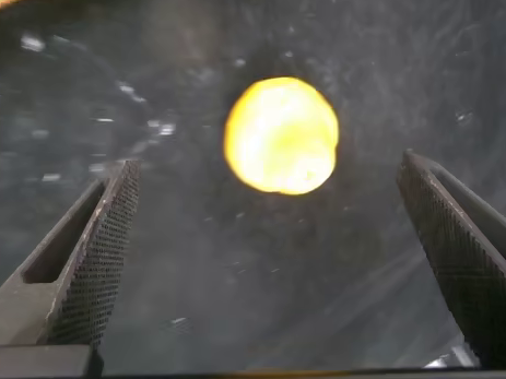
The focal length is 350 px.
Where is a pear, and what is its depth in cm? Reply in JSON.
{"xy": [281, 135], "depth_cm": 20.4}
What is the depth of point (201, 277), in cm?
27.2
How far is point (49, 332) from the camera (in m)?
0.066
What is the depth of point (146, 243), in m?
0.252
